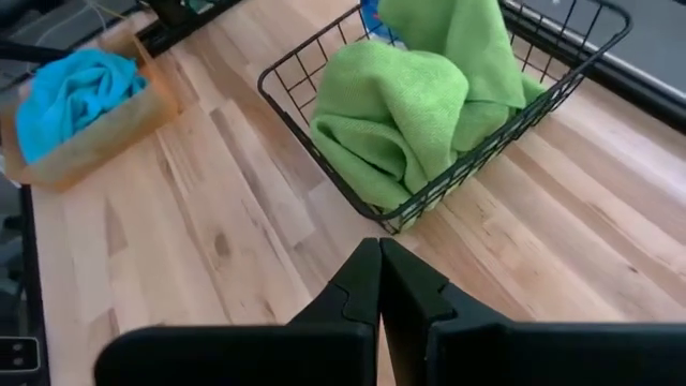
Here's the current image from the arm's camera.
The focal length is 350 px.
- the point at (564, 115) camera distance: 39.7 centimeters
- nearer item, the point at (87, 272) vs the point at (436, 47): the point at (436, 47)
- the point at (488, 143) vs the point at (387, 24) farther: the point at (387, 24)
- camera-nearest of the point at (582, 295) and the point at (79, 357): the point at (582, 295)
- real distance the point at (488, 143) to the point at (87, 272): 52.6 centimeters
